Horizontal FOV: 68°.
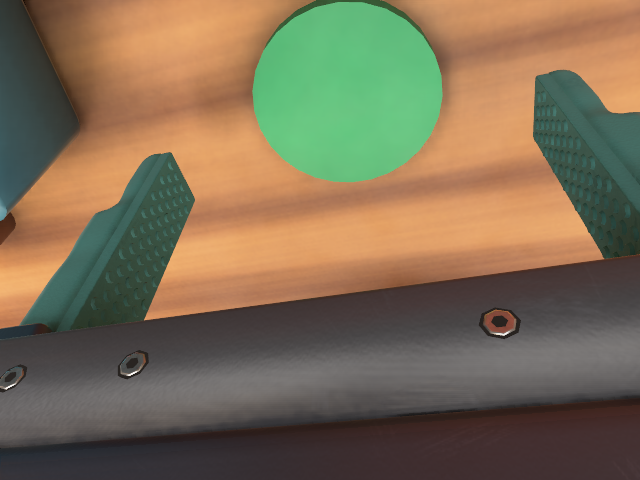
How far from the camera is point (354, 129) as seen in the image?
0.551 ft

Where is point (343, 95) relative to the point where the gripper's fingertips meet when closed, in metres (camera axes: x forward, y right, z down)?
(0.011, 0.000, -0.019)

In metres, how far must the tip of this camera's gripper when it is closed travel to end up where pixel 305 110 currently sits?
0.025

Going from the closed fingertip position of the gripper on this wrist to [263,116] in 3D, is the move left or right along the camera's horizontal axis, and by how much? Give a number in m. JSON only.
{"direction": "left", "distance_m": 0.028}

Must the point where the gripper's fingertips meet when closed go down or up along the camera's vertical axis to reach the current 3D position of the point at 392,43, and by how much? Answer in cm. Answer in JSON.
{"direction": "up", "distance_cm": 3.1}

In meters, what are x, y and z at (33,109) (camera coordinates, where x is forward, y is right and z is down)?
(0.153, -0.092, -0.042)

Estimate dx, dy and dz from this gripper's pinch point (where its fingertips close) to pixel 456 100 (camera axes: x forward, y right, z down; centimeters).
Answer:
(1.8, 4.0, -1.9)

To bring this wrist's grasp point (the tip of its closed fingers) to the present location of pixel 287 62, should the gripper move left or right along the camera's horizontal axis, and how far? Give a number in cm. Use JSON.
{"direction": "left", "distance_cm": 1.9}

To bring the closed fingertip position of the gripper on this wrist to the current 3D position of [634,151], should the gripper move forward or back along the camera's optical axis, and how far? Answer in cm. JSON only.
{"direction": "back", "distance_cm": 5.4}

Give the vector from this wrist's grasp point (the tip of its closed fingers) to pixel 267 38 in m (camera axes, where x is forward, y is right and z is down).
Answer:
(0.008, -0.025, -0.036)

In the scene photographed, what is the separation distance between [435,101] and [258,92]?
0.060 m

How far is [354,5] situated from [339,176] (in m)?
0.060

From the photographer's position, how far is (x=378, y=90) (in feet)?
0.519

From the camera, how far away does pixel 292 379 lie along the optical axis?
60 millimetres

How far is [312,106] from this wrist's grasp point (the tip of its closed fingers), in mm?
23

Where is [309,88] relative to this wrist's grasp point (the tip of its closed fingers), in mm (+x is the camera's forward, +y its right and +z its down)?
(10, -12, -21)

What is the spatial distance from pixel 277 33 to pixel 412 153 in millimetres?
62

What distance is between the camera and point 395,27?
0.476 ft

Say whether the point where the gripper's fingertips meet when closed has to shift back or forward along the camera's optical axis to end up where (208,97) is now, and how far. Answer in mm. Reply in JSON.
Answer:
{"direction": "forward", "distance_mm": 22}

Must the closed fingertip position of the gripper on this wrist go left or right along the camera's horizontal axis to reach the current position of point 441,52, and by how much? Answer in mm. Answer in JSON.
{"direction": "right", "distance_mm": 32}
